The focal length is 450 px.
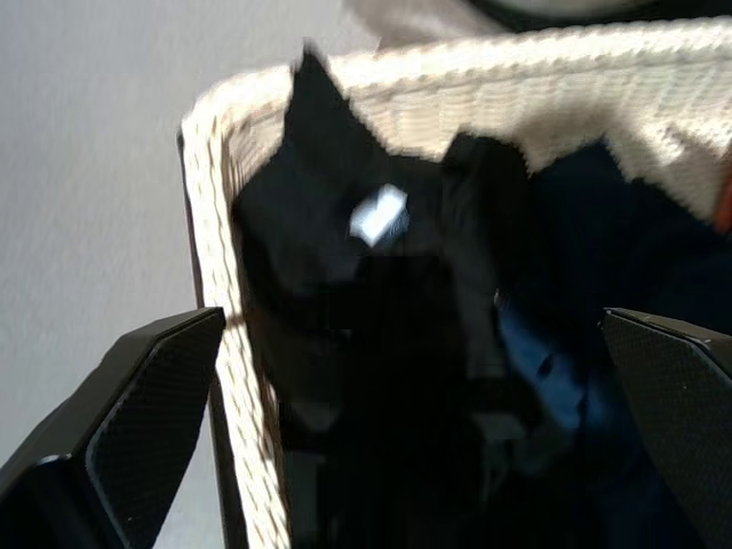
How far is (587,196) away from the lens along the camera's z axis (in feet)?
0.76

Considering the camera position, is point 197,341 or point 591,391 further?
point 591,391

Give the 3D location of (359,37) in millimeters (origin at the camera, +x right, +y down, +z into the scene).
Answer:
(-3, -171, 314)

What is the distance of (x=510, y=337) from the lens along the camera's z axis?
217 mm

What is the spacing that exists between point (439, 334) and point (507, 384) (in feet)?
0.13

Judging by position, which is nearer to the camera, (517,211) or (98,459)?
(98,459)

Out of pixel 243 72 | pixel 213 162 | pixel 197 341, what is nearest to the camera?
pixel 197 341

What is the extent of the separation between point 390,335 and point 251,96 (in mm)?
130

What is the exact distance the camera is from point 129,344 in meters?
0.08

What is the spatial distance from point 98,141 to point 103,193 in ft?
0.13

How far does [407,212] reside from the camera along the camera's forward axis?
0.739ft

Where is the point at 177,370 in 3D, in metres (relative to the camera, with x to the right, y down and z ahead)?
(-0.035, 0.017, 0.085)

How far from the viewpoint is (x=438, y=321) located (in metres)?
0.22

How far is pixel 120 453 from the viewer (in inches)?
2.64

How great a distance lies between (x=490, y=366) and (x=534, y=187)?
3.82 inches

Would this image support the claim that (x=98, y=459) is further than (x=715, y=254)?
No

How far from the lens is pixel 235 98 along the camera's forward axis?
20.7cm

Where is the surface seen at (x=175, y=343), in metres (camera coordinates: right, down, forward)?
(-0.036, 0.012, 0.085)

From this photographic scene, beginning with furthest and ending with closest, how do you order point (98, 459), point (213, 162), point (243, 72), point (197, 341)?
point (243, 72), point (213, 162), point (197, 341), point (98, 459)

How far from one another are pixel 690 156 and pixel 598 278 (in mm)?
103

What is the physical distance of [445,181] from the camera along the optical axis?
23.0cm

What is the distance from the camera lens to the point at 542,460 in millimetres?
218
